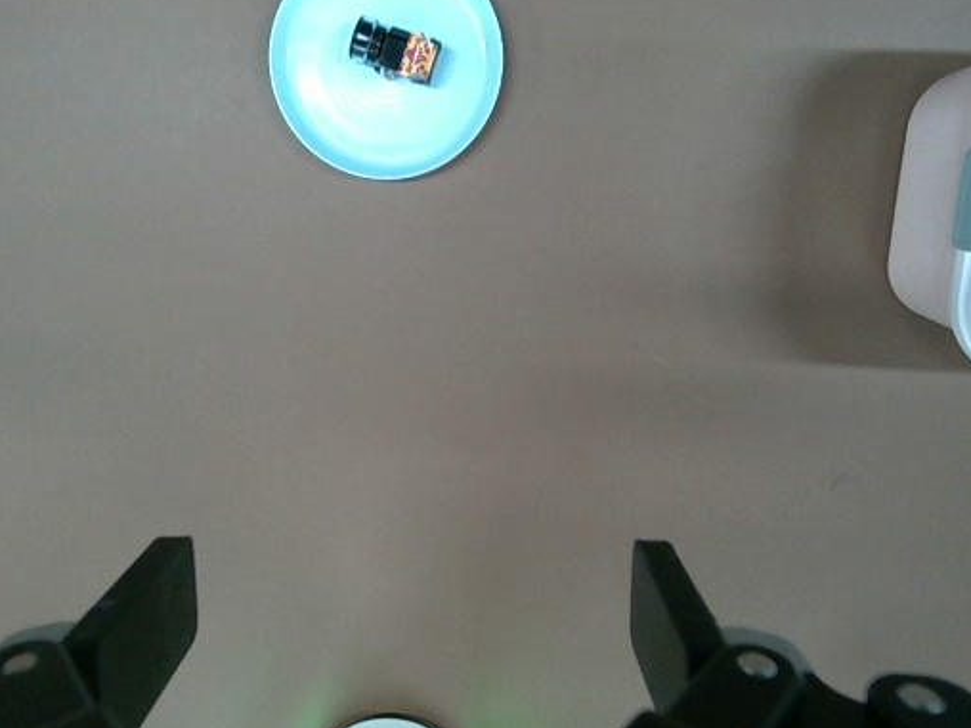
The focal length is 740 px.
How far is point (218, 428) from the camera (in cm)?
65.8
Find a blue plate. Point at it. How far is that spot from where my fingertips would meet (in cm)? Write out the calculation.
Where the fingertips would meet: at (414, 580), depth: about 16.4 cm
Blue plate: at (381, 128), depth: about 60.3 cm
Forward = object depth - fingertip depth = 60.3 - 16.4 = 43.9 cm
Right of the fingertips: about -5.4 cm
Down from the fingertips: about -20.2 cm
Straight-line distance = sqrt(forward^2 + right^2 + down^2) = sqrt(43.9^2 + (-5.4)^2 + (-20.2)^2) = 48.6 cm
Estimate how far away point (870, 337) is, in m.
0.62
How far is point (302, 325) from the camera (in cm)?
63.9
